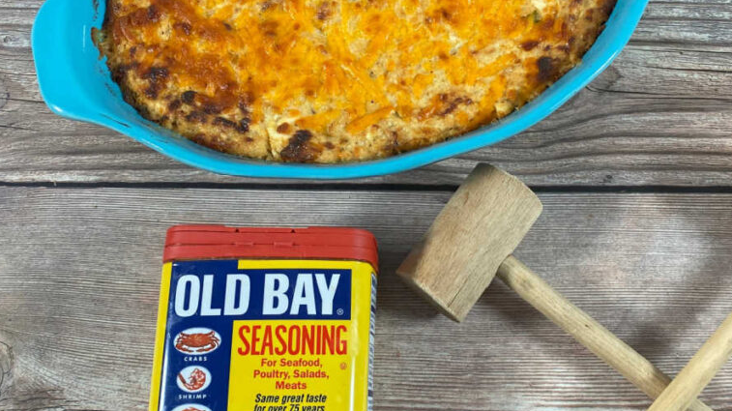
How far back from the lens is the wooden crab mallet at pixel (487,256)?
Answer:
Looks like 46.1 cm.
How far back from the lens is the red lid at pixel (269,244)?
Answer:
Looks like 45.0 cm.
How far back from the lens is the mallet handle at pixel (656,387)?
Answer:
Looks like 45.8 cm.
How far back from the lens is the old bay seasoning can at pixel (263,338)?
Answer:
Looks like 44.1 cm.
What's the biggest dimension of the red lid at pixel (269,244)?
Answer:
My estimate is 8.4 cm.
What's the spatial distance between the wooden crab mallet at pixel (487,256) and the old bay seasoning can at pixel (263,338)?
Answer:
Roughly 9.5 cm in a straight line.
